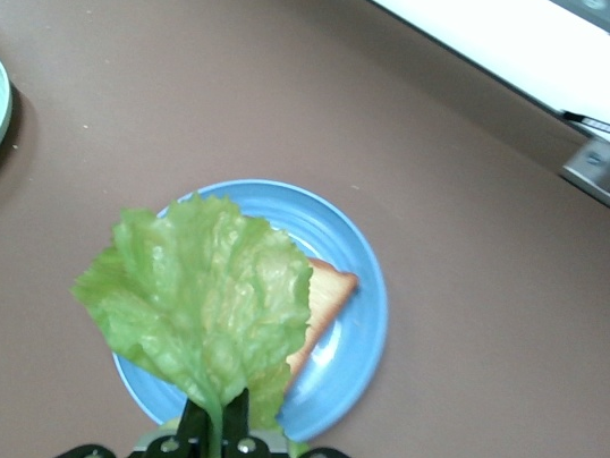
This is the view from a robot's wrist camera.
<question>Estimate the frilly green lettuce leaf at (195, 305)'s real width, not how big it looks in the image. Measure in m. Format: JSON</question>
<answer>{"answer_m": 0.07}</answer>
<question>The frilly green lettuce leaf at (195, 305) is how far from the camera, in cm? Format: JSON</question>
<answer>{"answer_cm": 15}</answer>
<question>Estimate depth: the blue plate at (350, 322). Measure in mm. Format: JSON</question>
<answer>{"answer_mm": 313}</answer>
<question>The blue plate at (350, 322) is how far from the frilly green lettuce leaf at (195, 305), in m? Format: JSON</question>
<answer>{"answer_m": 0.19}</answer>
